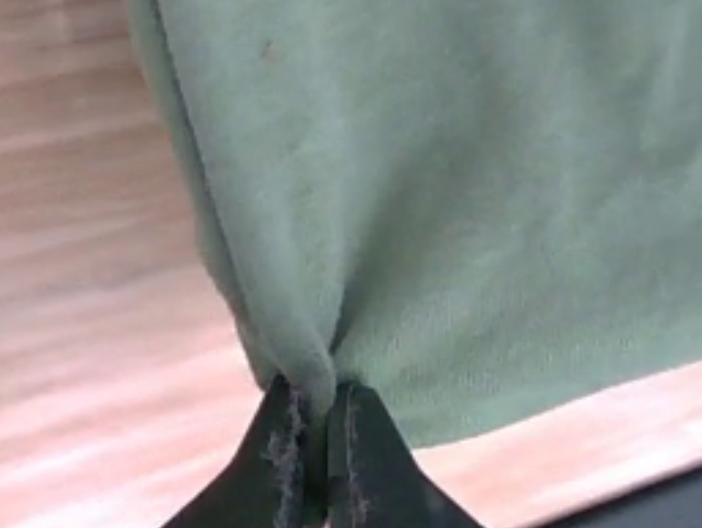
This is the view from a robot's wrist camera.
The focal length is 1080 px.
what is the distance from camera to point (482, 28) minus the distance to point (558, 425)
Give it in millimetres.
-80 millimeters
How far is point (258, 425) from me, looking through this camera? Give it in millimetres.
122 millimeters
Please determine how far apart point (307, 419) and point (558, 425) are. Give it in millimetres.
133 millimeters
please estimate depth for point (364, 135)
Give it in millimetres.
156 millimeters
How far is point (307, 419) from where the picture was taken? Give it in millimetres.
124 millimeters
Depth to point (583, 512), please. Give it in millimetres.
262 millimeters
